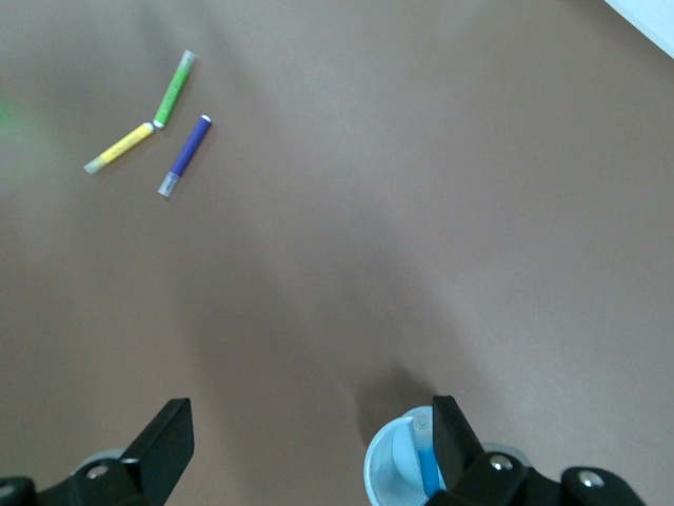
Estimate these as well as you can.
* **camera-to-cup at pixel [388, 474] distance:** 37 cm
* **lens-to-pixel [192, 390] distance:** 50 cm
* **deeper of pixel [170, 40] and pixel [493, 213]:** pixel [170, 40]
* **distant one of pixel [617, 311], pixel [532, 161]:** pixel [532, 161]
